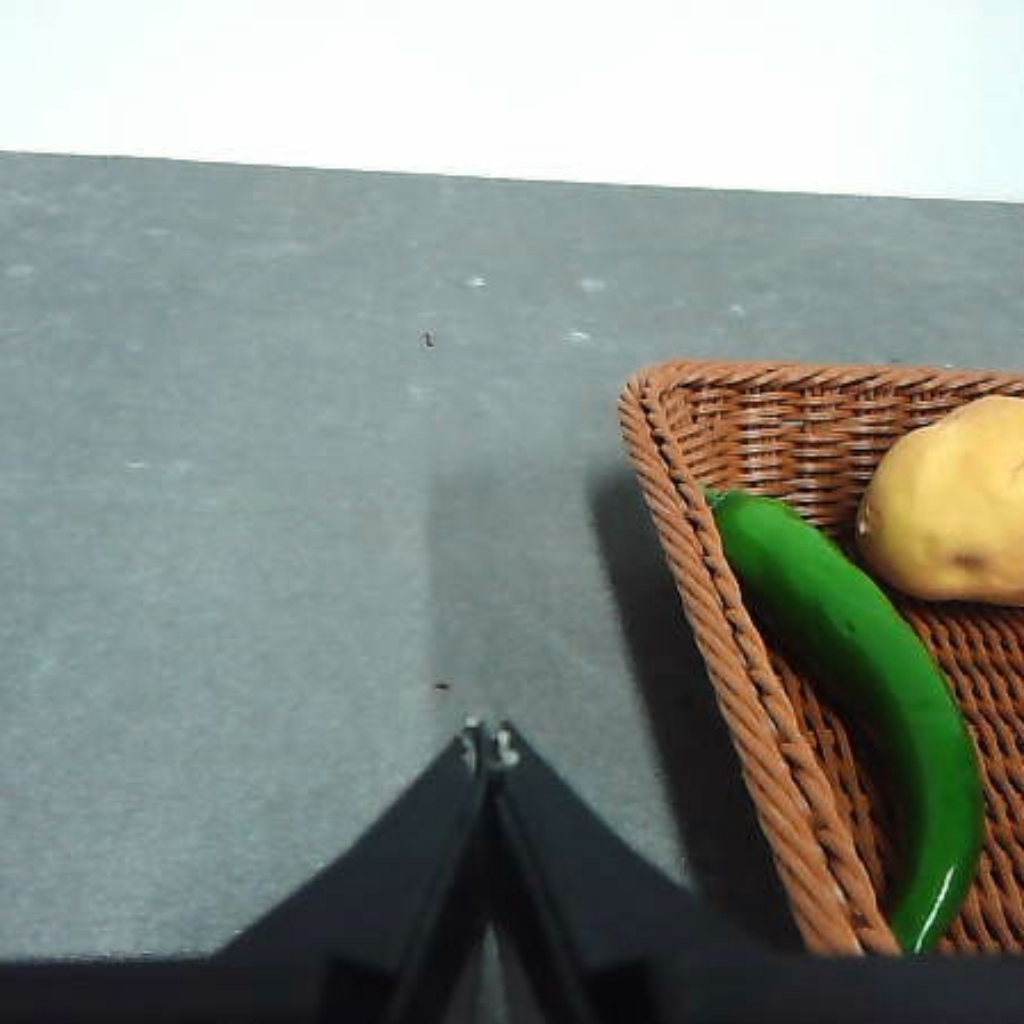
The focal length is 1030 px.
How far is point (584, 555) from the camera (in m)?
0.366
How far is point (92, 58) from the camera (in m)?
0.678
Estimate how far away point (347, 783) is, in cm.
27.3
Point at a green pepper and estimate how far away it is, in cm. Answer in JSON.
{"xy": [840, 628], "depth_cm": 28.5}
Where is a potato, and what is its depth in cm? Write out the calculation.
Pixel: (1006, 502)
Edges: (999, 603), (1013, 401)
Span in pixels = sqrt((1013 - 999)^2 + (603 - 401)^2) = 202 px
Actual span ≈ 6.3 cm
Depth = focal length * actual span / span in pixels = 1030 * 6.3 / 202 = 32.1 cm
